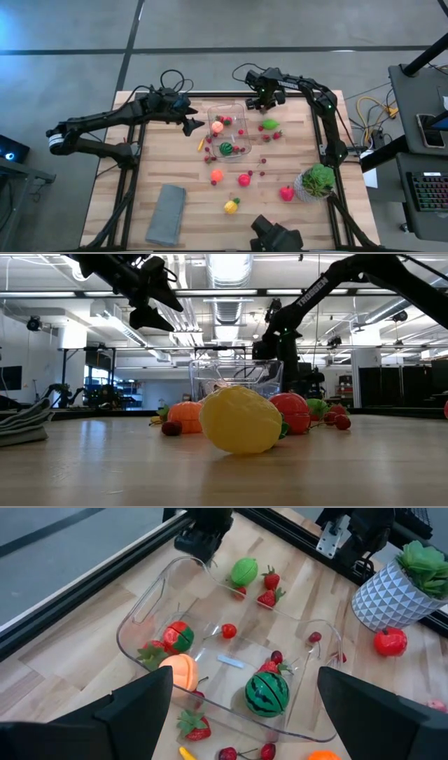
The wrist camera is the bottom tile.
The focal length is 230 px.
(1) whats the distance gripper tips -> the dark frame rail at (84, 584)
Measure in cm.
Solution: Approximately 34.2 cm.
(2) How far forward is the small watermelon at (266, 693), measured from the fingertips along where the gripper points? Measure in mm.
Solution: Approximately 149 mm.
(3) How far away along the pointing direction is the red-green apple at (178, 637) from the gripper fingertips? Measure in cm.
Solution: Approximately 19.4 cm.
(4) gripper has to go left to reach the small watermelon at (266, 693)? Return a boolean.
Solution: False
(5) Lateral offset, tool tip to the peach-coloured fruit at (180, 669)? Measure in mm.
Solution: 68 mm left.
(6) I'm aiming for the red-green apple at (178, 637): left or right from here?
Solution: Left.
